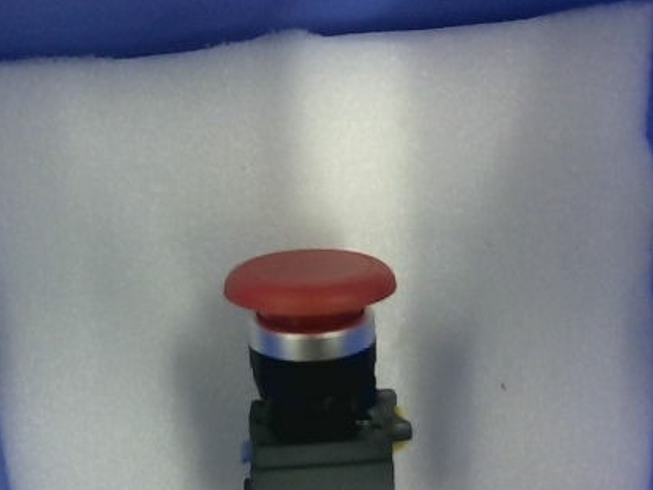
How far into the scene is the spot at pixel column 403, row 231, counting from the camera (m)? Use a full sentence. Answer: The camera is separated from the spot at pixel column 403, row 231 by 0.200 m.
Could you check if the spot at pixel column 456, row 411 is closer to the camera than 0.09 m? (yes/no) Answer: No
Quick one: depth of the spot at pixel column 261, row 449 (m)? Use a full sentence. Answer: The depth of the spot at pixel column 261, row 449 is 0.171 m.
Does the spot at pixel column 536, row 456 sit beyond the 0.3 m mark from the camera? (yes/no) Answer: No
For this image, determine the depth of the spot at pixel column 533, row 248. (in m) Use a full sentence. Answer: The spot at pixel column 533, row 248 appears at a camera distance of 0.204 m.
